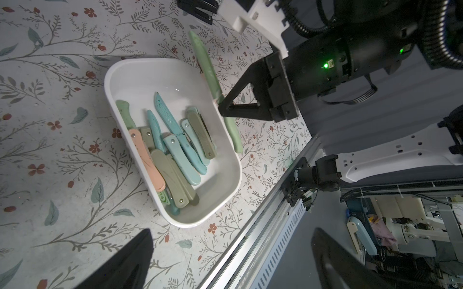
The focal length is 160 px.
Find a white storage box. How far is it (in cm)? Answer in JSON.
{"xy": [135, 77], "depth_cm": 26.4}
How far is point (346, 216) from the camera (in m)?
0.725
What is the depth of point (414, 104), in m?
0.530
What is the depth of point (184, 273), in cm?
26.3
